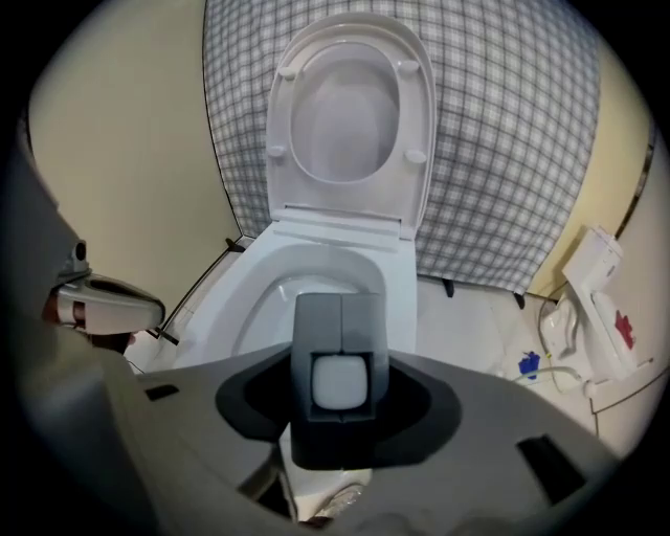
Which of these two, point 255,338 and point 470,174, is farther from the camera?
point 470,174

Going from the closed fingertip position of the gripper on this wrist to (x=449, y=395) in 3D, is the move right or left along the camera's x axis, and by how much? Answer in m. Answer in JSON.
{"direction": "right", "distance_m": 0.047}

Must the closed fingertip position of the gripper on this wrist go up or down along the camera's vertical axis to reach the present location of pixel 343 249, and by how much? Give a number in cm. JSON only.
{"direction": "up", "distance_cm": 9.2}

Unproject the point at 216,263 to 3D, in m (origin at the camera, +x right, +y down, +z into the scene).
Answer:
(-0.805, -0.028, 0.907)

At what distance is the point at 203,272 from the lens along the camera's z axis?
0.828 m

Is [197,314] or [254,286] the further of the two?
[254,286]

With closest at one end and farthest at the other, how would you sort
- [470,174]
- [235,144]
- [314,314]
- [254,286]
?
1. [314,314]
2. [254,286]
3. [470,174]
4. [235,144]

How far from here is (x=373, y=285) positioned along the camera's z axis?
0.325 m

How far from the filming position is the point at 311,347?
72mm

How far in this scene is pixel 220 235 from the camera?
0.909m

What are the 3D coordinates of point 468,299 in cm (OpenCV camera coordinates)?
(72.0, 17.8, 71.1)

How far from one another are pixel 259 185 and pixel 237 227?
0.470m

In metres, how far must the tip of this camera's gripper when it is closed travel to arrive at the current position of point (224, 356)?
0.227

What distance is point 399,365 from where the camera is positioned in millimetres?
69

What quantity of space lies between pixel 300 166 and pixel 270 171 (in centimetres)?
9.1

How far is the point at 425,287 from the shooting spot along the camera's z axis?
78.5cm

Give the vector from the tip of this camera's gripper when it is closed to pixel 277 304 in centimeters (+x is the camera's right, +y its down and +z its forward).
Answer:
(-14.3, 4.0, 27.6)

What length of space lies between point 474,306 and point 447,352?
342 millimetres

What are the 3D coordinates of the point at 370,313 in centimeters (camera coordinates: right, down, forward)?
(1.8, 2.5, 8.3)

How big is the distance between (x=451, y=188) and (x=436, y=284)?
0.518 metres

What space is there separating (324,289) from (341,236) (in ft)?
0.544

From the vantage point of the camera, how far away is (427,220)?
59.0cm

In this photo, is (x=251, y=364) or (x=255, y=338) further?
(x=255, y=338)

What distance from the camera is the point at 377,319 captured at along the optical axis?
0.081 m

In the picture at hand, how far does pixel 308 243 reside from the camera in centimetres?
36.0

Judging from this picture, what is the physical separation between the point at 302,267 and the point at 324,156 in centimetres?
28.7

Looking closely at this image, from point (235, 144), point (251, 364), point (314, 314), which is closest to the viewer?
point (251, 364)
